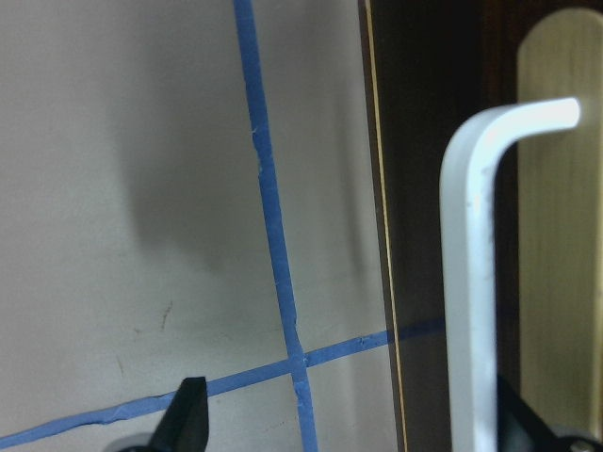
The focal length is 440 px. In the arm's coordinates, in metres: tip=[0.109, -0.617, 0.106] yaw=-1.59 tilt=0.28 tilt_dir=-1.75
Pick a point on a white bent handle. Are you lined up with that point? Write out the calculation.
White bent handle: pixel (478, 145)
Spot straight below the gripper: (277, 296)
Error right in the picture: about 0.029 m
Error up in the picture: about 0.085 m
Picture right, in the arm's axes = (cos(yaw), sin(yaw)) = (cos(-1.59), sin(-1.59)) = (-0.019, -1.000)
Picture up, in the arm's axes = (-sin(yaw), cos(yaw)) = (1.000, -0.019)
Move = error right * picture right + error up * picture up = 0.029 * (-0.019, -1.000) + 0.085 * (1.000, -0.019) = (0.084, -0.031) m
Goal = tip + move = (0.109, -0.617) + (0.084, -0.031) = (0.193, -0.648) m
Length of the move = sqrt(0.084^2 + (-0.031)^2) = 0.090 m
Lined up (within 0.02 m)? 0.090 >= 0.02, so no
